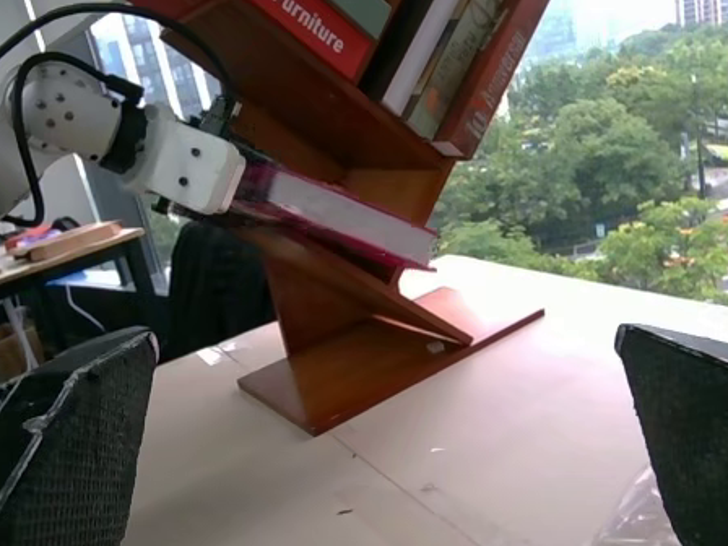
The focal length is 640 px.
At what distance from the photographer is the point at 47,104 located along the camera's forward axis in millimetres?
363

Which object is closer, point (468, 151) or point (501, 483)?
point (501, 483)

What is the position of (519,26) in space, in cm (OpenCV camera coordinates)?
(11.9, -19.0, 50.0)

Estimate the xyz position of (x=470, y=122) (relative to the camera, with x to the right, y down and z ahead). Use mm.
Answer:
(83, -118, 508)

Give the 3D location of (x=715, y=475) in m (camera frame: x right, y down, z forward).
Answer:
(0.041, 0.024, 0.077)

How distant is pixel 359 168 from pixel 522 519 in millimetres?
380

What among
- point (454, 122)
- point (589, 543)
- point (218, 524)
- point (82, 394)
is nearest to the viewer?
point (82, 394)

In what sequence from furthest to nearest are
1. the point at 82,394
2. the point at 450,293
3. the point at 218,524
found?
the point at 450,293, the point at 218,524, the point at 82,394

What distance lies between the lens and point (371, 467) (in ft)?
1.422

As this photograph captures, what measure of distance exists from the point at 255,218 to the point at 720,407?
1.332ft

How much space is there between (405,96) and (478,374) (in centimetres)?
22.6

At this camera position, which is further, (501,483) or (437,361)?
(437,361)

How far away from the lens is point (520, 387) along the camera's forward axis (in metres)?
0.484

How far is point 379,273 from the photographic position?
54.7cm

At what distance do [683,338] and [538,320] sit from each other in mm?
513

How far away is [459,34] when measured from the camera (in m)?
0.494

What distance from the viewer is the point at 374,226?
1.497 feet

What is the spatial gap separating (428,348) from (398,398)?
0.079 m

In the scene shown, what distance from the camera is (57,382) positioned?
7.3 centimetres

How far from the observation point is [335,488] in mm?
420

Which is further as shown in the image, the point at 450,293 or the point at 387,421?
the point at 450,293

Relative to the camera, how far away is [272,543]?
1.248 feet

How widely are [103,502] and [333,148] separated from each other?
21.93 inches
